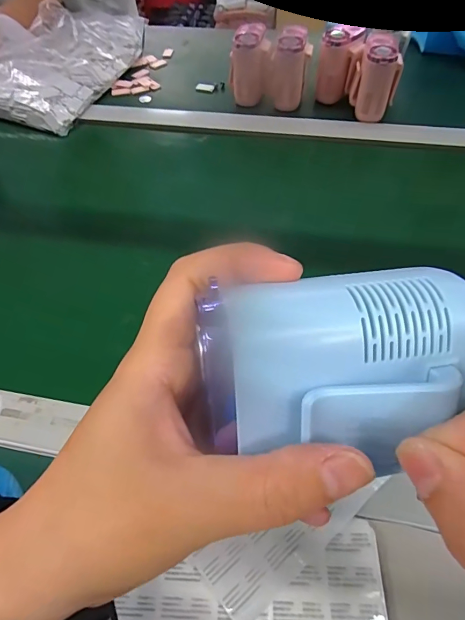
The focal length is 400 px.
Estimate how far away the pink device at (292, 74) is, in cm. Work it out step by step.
Endpoints: (299, 25), (281, 111)
Real span ≈ 12.0 cm
Apparent span = √((299 − 281)² + (111 − 25)²) = 88 px
Distance = focal length × real span ÷ apparent span = 400 × 12.0 ÷ 88 = 54.5 cm
